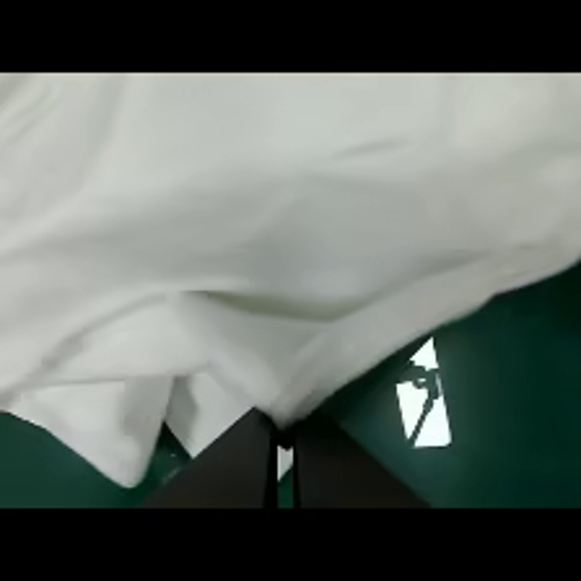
The surface at (245, 426) is how far from the camera?
(1) 6.6 cm (2) 3.1 cm (3) 29.9 cm (4) 14.0 cm
Answer:
4
I need to know: is the surface at (276, 408) nearer the camera than the surface at (211, 450) is?
(1) Yes (2) No
Answer:
2
Measure the surface at (211, 491) to the surface at (372, 473), straight line.
(1) 0.9 cm (2) 1.6 cm (3) 5.9 cm (4) 3.1 cm
Answer:
4
How far is the surface at (372, 473) from me, looking through this camera?
(1) 16.5 cm (2) 7.9 cm (3) 11.4 cm (4) 5.5 cm
Answer:
3
How far is the surface at (245, 481) from where the picture was taken?
(1) 4.0 cm (2) 8.0 cm (3) 5.7 cm (4) 11.3 cm
Answer:
4
What's the distance between the surface at (211, 450) and the surface at (245, 426)? Answer in cm.
Answer:
1.5 cm.
